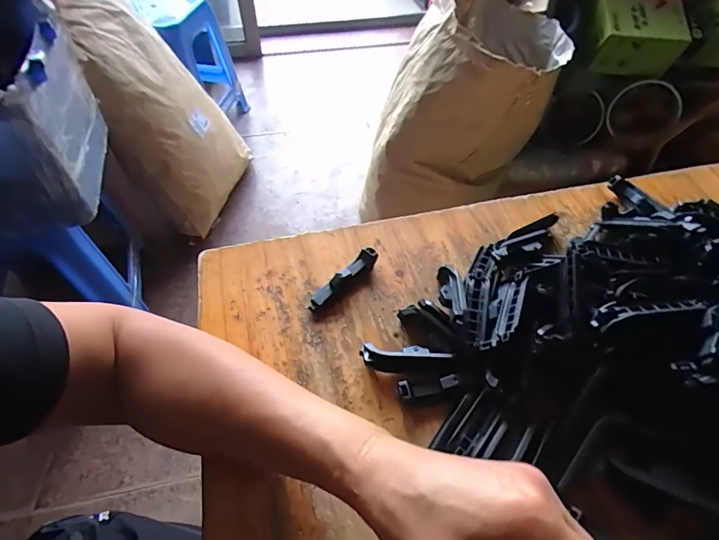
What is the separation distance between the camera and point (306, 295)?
1.196ft

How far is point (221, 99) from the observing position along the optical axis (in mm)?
1583

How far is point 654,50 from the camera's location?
1.111 metres

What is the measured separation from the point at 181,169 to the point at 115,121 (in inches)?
7.77

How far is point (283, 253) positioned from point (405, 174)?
699 millimetres

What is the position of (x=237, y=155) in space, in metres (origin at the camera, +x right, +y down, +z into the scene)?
(-0.387, -0.363, 1.367)

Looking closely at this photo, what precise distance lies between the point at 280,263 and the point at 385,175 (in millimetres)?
758

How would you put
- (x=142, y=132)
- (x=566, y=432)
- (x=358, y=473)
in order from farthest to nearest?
(x=142, y=132) → (x=566, y=432) → (x=358, y=473)

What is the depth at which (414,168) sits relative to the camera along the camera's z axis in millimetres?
1004

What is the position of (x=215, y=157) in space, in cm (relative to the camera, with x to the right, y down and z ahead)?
(-42.2, -32.9, 126.3)

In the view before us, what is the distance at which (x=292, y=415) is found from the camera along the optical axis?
23.3 cm

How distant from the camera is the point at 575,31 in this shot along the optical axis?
3.626 ft

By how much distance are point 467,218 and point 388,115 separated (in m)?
0.697

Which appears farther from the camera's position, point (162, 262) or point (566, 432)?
point (162, 262)

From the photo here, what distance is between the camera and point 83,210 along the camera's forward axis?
2.485ft

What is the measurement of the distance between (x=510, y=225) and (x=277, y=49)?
1.795m

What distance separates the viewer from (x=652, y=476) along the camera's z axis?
0.265 metres

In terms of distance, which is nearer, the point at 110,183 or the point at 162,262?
the point at 110,183

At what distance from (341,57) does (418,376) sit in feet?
6.528

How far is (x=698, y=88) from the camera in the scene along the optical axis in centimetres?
118.4

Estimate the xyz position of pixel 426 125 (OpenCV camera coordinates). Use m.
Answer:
(0.142, -0.306, 0.915)

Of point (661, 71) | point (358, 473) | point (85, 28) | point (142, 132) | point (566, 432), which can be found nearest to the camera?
point (358, 473)

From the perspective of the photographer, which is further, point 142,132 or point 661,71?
point 661,71
